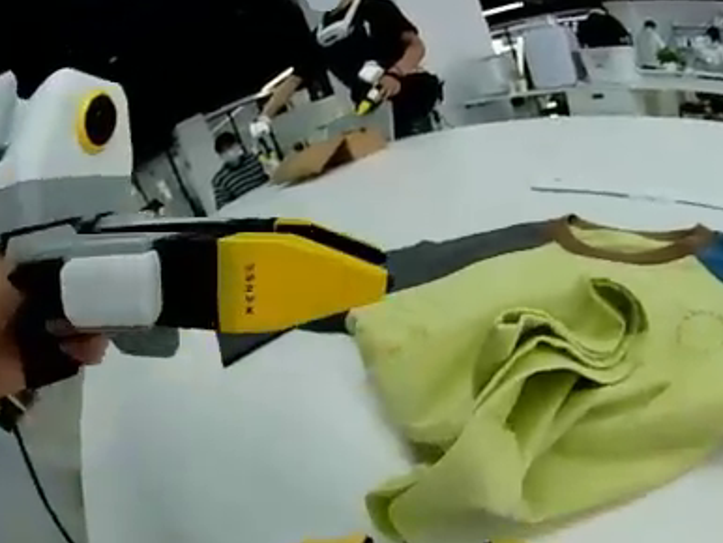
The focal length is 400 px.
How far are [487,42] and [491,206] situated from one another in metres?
3.228

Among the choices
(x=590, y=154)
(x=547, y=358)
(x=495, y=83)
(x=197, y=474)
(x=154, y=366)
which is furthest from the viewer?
(x=495, y=83)

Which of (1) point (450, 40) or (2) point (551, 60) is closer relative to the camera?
(2) point (551, 60)

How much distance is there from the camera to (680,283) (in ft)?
0.641

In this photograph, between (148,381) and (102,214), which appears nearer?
(102,214)

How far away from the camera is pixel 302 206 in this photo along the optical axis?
0.857 m

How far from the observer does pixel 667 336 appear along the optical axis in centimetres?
16.2

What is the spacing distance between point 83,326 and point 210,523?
15.4 centimetres

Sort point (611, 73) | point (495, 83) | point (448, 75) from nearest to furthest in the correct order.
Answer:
point (611, 73) → point (495, 83) → point (448, 75)

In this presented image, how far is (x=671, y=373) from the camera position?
13.5 centimetres

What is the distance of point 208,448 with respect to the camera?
0.806 feet

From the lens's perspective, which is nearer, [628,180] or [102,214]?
[102,214]

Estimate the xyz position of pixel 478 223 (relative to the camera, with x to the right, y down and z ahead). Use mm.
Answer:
(120, -53, 404)

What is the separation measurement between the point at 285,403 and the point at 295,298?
0.558ft

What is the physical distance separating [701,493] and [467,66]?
10.637 ft

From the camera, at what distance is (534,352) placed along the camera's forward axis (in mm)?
133

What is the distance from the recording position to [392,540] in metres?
0.137

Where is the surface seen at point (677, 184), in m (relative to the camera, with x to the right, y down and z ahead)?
(0.342, -0.121, 0.338)

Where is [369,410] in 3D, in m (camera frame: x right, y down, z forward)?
(0.004, 0.079, 0.216)

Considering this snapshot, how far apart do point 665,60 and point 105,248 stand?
5508 millimetres

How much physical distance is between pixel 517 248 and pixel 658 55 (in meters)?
5.296

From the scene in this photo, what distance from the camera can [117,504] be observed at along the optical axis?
22.9 cm

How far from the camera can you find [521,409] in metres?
0.138
